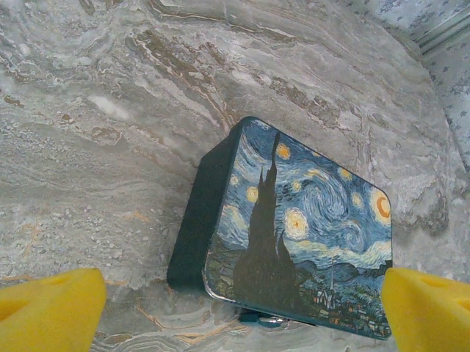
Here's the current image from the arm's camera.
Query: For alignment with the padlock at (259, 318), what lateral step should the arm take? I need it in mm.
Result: 14 mm right
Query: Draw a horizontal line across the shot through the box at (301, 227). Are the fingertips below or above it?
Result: Below
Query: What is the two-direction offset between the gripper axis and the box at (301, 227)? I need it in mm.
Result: 43 mm right and 51 mm down
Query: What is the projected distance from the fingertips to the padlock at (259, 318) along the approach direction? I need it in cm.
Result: Roughly 8.5 cm
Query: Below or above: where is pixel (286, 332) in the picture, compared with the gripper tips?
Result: Below
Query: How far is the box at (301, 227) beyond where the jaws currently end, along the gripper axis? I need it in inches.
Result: Roughly 4.0 in
